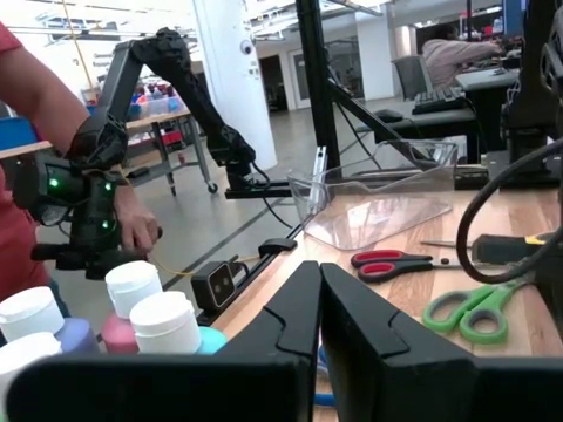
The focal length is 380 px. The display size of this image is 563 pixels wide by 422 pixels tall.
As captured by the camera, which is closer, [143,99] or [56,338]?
[56,338]

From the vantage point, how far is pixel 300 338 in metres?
0.06

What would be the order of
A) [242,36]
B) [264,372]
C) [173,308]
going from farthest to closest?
[242,36] > [173,308] > [264,372]

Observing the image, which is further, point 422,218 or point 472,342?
point 422,218

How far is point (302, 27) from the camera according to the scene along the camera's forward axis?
0.73 m

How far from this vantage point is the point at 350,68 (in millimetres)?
4975

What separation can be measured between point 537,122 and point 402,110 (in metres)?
0.75

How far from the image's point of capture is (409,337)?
6.3 centimetres

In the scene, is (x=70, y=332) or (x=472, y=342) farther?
(x=472, y=342)

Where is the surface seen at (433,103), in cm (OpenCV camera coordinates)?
(51.0, -36.0, 127.5)

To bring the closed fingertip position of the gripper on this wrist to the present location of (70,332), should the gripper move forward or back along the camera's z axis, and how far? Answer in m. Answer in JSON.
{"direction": "forward", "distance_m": 0.107}

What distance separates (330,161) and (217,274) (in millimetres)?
436

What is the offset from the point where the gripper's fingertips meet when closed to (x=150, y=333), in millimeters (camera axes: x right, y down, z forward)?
(-71, 37, 64)

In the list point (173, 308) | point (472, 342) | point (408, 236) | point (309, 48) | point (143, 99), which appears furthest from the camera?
point (143, 99)

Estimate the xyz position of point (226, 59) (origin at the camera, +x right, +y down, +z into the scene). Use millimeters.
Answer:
(-653, -1821, 4582)

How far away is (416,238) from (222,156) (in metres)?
0.50

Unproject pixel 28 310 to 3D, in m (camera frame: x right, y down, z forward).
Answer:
(-0.134, 0.052, 0.201)

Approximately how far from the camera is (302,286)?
8.6 cm

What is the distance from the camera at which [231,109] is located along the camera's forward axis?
15.502ft

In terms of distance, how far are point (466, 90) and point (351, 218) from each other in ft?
2.58

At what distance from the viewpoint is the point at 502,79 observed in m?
1.03

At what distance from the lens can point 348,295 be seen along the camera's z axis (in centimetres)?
8.1

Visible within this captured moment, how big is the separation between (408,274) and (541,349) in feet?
0.56

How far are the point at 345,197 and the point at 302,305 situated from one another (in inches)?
20.75

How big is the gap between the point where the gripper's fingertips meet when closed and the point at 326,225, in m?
0.50

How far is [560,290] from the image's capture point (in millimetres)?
278

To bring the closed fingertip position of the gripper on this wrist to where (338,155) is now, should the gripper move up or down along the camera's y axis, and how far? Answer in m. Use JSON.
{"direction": "up", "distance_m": 0.138}
